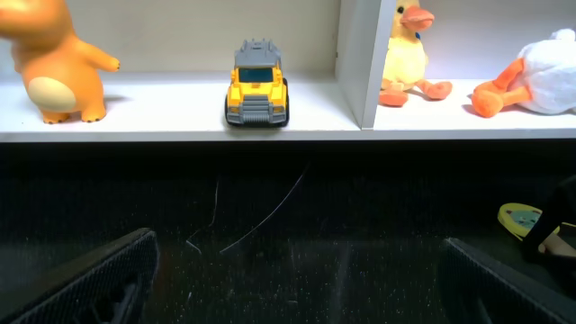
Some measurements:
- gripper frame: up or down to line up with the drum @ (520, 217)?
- The gripper should go down.
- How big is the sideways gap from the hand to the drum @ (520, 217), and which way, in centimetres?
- 23.6 cm to the right, more or less.
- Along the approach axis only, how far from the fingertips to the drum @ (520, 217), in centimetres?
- I'd say 18.8 cm.
